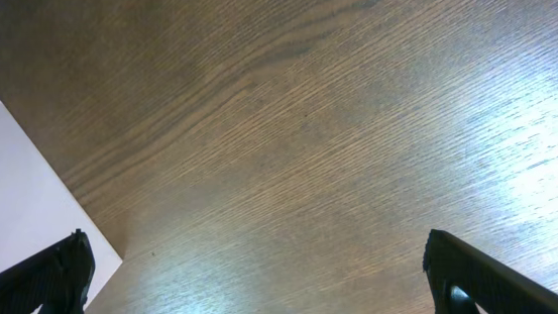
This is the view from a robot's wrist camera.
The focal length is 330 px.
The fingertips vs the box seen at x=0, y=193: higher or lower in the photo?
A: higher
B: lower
B
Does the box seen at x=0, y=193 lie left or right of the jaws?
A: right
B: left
B
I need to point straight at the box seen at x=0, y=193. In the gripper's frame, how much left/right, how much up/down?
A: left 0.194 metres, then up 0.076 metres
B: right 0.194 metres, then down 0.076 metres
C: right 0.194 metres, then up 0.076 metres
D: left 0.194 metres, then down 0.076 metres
D
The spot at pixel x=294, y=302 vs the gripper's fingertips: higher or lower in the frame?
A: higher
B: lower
B
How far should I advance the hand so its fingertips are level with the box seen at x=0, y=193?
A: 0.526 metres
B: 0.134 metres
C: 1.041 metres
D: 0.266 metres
B
